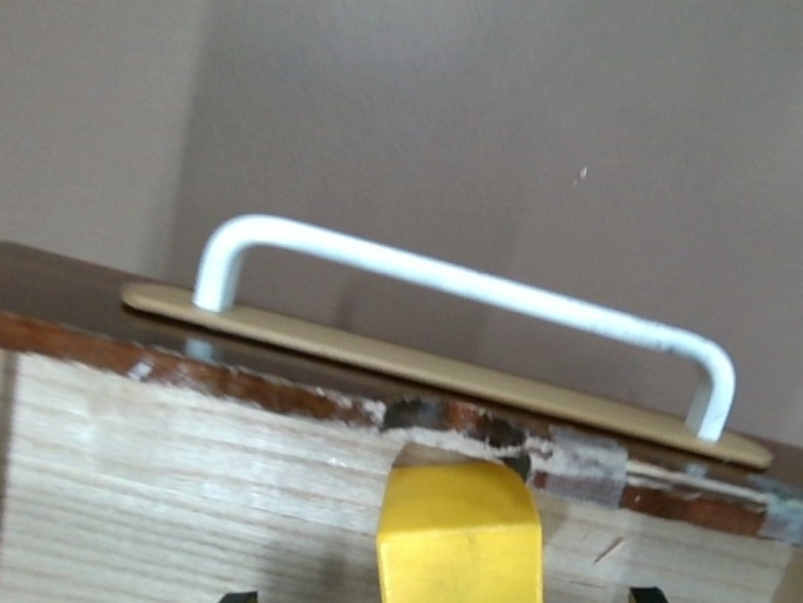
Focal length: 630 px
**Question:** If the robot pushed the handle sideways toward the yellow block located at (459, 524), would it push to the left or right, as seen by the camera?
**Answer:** right

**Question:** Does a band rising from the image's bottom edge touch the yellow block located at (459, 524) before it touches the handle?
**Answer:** yes

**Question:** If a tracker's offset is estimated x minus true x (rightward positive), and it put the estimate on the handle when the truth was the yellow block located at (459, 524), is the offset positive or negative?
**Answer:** negative

